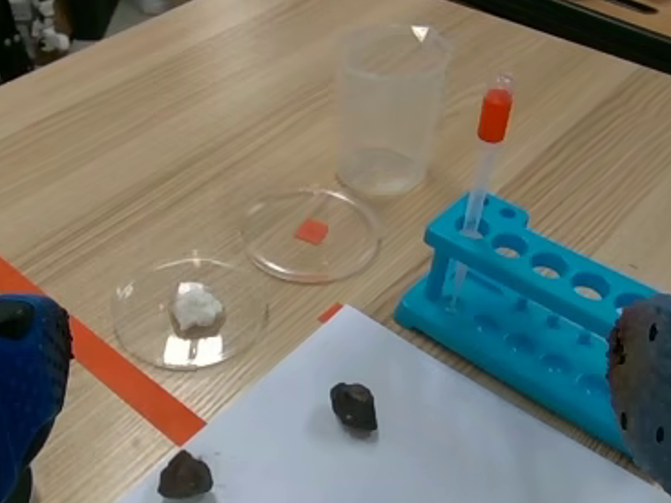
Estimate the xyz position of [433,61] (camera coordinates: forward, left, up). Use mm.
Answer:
(501, -64, 126)

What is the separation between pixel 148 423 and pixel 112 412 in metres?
0.02

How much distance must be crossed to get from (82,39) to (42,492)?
2174 millimetres

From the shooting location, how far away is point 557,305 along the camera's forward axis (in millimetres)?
351

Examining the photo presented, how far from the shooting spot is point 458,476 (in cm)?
35.1

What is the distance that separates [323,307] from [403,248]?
77mm

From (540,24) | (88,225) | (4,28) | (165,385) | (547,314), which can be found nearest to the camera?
(165,385)

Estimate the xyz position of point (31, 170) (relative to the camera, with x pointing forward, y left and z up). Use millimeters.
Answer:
(524, 225, 60)

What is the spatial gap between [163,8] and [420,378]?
224.8 centimetres

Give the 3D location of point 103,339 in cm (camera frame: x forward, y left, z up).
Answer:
(40.4, 13.5, -5.1)

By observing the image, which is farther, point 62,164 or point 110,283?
point 62,164

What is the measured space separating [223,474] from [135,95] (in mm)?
376

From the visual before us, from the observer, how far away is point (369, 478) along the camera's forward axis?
1.138 ft

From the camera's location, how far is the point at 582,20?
0.83m

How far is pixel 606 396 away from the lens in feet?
1.22

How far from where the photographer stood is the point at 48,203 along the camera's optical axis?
49.7cm

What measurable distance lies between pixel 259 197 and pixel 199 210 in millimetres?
44

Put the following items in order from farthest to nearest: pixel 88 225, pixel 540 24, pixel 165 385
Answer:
pixel 540 24 → pixel 88 225 → pixel 165 385

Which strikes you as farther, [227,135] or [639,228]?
[227,135]

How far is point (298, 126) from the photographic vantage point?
585 mm

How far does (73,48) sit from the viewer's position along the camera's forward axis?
2145 millimetres

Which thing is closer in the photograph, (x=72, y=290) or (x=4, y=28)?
(x=72, y=290)

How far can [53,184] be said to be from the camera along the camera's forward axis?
0.51 metres
